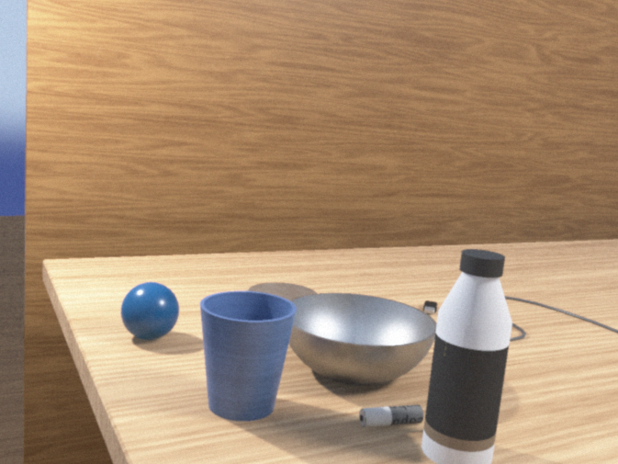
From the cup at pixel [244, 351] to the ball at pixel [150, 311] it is 17.1 cm.
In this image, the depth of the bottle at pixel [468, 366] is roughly 46.2 cm.
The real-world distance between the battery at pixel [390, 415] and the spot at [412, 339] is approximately 13.4 cm.
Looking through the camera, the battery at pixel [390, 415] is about 52.7 cm away.
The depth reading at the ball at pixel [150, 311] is 63.6 cm.
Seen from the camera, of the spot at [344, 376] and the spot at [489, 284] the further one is the spot at [344, 376].
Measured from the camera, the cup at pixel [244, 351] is 49.9 cm away.
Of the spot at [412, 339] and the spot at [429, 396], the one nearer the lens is the spot at [429, 396].
